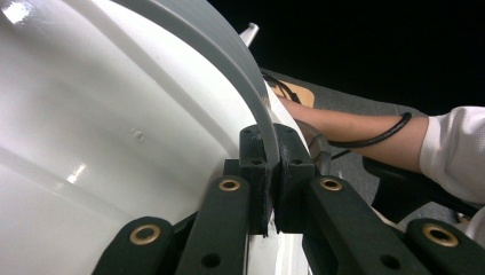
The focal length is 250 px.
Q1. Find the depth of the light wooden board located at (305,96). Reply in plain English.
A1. About 52.3 centimeters.

